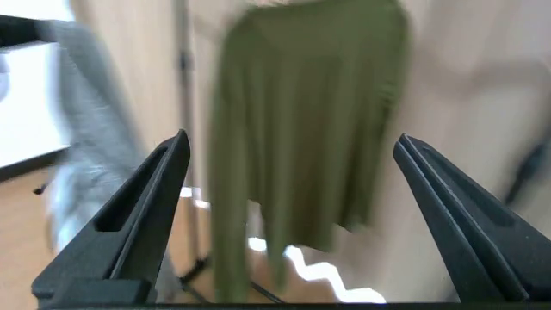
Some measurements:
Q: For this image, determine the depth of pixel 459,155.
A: Approx. 62.7 cm.
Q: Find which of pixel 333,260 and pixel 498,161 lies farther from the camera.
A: Pixel 333,260.
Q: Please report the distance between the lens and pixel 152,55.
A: Approx. 91.3 cm.
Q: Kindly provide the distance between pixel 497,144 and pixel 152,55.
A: Approx. 98.2 cm.
